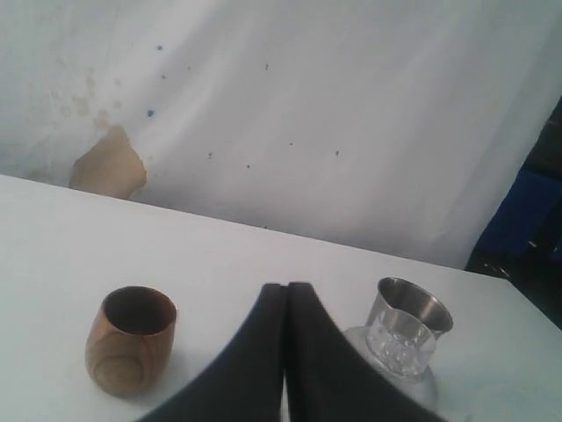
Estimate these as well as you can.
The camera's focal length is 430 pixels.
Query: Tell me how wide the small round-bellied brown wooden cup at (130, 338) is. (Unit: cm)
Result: 7.7 centimeters
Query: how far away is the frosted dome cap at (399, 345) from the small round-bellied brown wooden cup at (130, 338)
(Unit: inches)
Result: 10.6 inches
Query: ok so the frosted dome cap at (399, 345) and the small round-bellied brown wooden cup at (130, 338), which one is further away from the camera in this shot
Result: The frosted dome cap
